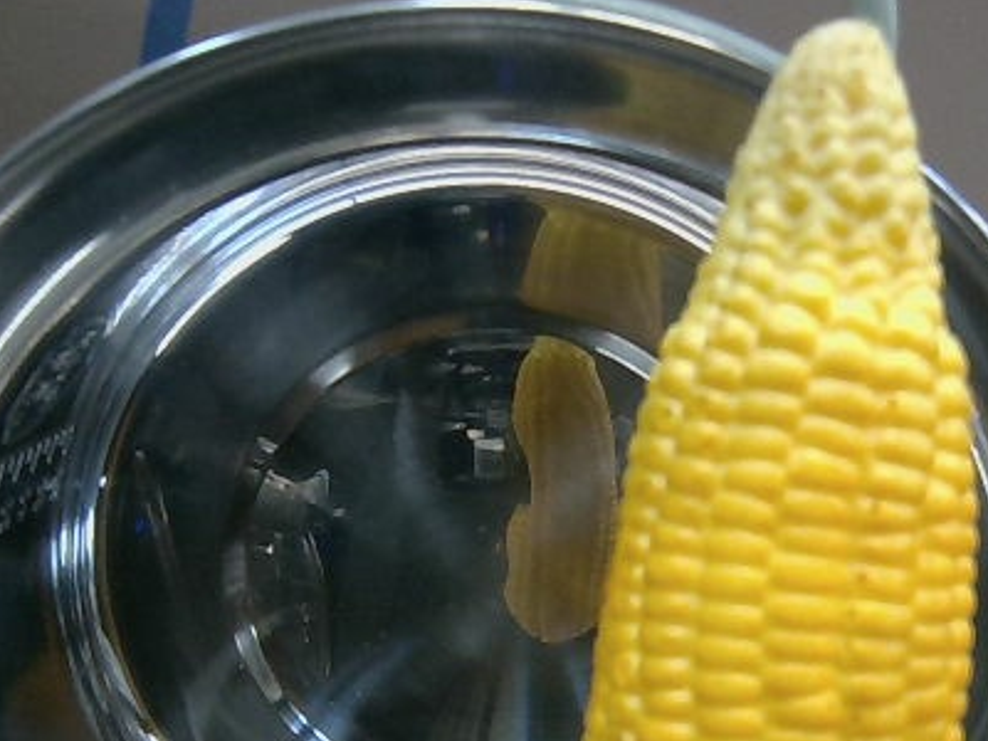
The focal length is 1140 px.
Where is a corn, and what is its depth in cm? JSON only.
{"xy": [784, 648], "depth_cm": 12.0}
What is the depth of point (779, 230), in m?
0.120
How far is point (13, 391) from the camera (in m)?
0.193
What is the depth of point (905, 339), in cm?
12.0
